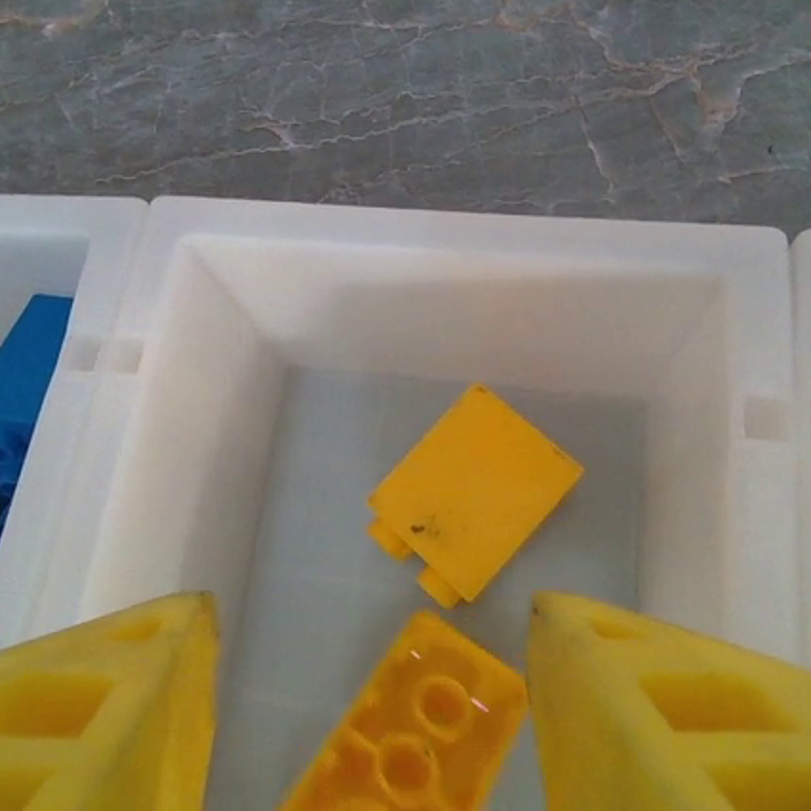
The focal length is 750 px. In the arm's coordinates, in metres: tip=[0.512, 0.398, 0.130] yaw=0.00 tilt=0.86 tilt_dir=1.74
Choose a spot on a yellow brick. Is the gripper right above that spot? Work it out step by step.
Yellow brick: at (480, 482)
Going straight down, the gripper lands at: (436, 637)
Gap right in the picture ≈ 0.011 m
Gap up in the picture ≈ 0.032 m
Picture right, in the arm's axes = (cos(yaw), sin(yaw)) = (cos(0.00), sin(0.00)) = (1.000, 0.000)
Picture up, in the arm's axes = (-sin(yaw), cos(yaw)) = (0.000, 1.000)
Move = gap right * picture right + gap up * picture up = 0.011 * (1.000, 0.000) + 0.032 * (0.000, 1.000) = (0.011, 0.032) m
New position = tip + move = (0.512, 0.398) + (0.011, 0.032) = (0.523, 0.430) m
Length of the move = sqrt(0.011^2 + 0.032^2) = 0.034 m
Lined up (within 0.02 m)? 0.034 >= 0.02, so no
